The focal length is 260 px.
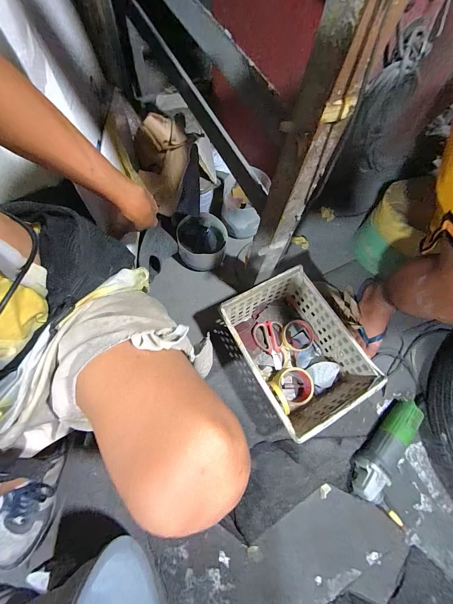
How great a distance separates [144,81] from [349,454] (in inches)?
55.58

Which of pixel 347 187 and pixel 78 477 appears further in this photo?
pixel 347 187

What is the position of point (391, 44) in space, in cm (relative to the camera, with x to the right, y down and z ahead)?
(37.3, -58.5, 58.2)

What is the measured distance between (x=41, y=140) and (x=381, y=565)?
904mm

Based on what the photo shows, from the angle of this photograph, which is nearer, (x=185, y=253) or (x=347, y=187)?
(x=185, y=253)

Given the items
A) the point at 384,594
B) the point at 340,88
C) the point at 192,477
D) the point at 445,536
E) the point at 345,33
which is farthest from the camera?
the point at 445,536

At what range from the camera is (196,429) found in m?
0.192

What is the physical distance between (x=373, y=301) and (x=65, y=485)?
0.850 metres

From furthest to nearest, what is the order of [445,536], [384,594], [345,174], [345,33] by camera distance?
[345,174], [445,536], [384,594], [345,33]

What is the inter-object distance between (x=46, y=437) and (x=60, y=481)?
7.18 inches

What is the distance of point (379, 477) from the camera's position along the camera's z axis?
53.2 centimetres

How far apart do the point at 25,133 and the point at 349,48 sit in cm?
32.9

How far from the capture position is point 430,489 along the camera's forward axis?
0.579 meters

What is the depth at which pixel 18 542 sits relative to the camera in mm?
478

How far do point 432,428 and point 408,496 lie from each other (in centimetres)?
16.0

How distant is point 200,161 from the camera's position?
726 millimetres

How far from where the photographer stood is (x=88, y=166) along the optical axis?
12.47 inches

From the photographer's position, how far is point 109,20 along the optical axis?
70.2 cm

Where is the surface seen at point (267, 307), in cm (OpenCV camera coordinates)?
(11.3, 1.7, 71.5)

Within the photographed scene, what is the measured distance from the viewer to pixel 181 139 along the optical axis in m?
0.590

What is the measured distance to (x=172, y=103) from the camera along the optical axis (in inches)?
32.58

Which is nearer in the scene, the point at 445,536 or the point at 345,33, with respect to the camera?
the point at 345,33

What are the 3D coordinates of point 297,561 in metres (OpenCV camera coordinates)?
(0.143, 0.523, 0.517)
